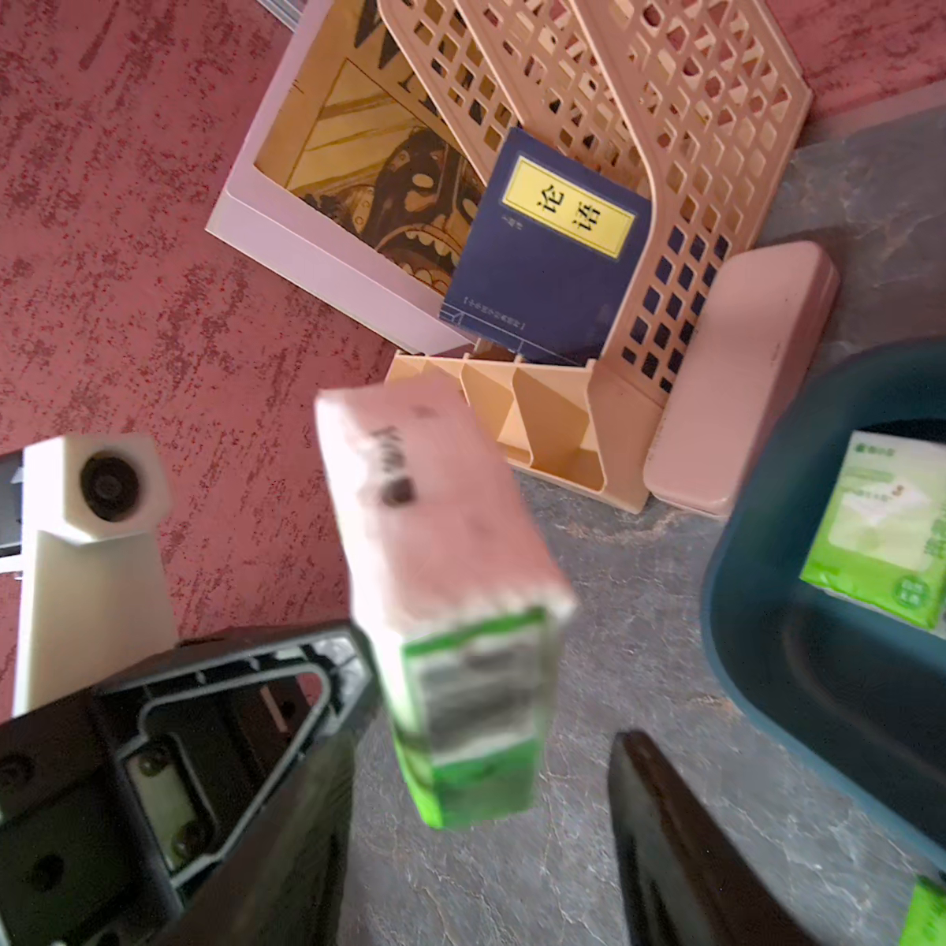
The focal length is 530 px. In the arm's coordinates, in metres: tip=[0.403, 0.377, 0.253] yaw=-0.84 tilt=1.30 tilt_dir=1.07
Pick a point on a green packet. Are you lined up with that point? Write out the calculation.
Green packet: at (448, 590)
Going straight down, the gripper lands at: (475, 765)
Offset right in the image ~ 0.029 m (measured parallel to the ground, though from here the point appears left of the landing spot)
Offset up in the image ~ 0.012 m
Image right, in the arm's axes = (cos(yaw), sin(yaw)) = (cos(-0.84), sin(-0.84)) = (0.667, -0.745)
Image up, in the arm's axes = (-sin(yaw), cos(yaw)) = (0.745, 0.667)
Move = offset right * image right + offset up * image up = 0.029 * (0.667, -0.745) + 0.012 * (0.745, 0.667) = (0.028, -0.014) m
New position = tip + move = (0.403, 0.377) + (0.028, -0.014) = (0.431, 0.363) m
Distance to move = sqrt(0.028**2 + (-0.014)**2) = 0.031 m
Lined up (within 0.02 m)? 0.031 >= 0.02, so no
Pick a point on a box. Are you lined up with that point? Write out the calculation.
Box: at (750, 574)
Going straight down, the gripper lands at: (475, 765)
Offset right in the image ~ -0.014 m (measured parallel to the ground, though from here the point appears right of the landing spot)
Offset up in the image ~ 0.103 m
Image right, in the arm's axes = (cos(yaw), sin(yaw)) = (cos(-0.84), sin(-0.84)) = (0.667, -0.745)
Image up, in the arm's axes = (-sin(yaw), cos(yaw)) = (0.745, 0.667)
Move = offset right * image right + offset up * image up = -0.014 * (0.667, -0.745) + 0.103 * (0.745, 0.667) = (0.067, 0.079) m
New position = tip + move = (0.403, 0.377) + (0.067, 0.079) = (0.470, 0.456) m
Distance to move = sqrt(0.067**2 + 0.079**2) = 0.104 m
Lined up (within 0.02 m)? 0.104 >= 0.02, so no
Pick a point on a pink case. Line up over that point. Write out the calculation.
Pink case: at (740, 369)
Going straight down, the gripper lands at: (475, 765)
Offset right in the image ~ 0.014 m
Offset up in the image ~ 0.224 m
Image right, in the arm's axes = (cos(yaw), sin(yaw)) = (cos(-0.84), sin(-0.84)) = (0.667, -0.745)
Image up, in the arm's axes = (-sin(yaw), cos(yaw)) = (0.745, 0.667)
Move = offset right * image right + offset up * image up = 0.014 * (0.667, -0.745) + 0.224 * (0.745, 0.667) = (0.176, 0.139) m
New position = tip + move = (0.403, 0.377) + (0.176, 0.139) = (0.579, 0.516) m
Distance to move = sqrt(0.176**2 + 0.139**2) = 0.224 m
Lined up before moving (within 0.02 m)? 0.224 >= 0.02, so no
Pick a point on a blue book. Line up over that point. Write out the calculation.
Blue book: at (545, 245)
Going straight down, the gripper lands at: (475, 765)
Offset right in the image ~ -0.048 m (measured parallel to the ground, though from here the point appears right of the landing spot)
Offset up in the image ~ 0.336 m
Image right, in the arm's axes = (cos(yaw), sin(yaw)) = (cos(-0.84), sin(-0.84)) = (0.667, -0.745)
Image up, in the arm's axes = (-sin(yaw), cos(yaw)) = (0.745, 0.667)
Move = offset right * image right + offset up * image up = -0.048 * (0.667, -0.745) + 0.336 * (0.745, 0.667) = (0.218, 0.260) m
New position = tip + move = (0.403, 0.377) + (0.218, 0.260) = (0.621, 0.637) m
Distance to move = sqrt(0.218**2 + 0.260**2) = 0.339 m
Lined up before moving (within 0.02 m)? 0.339 >= 0.02, so no
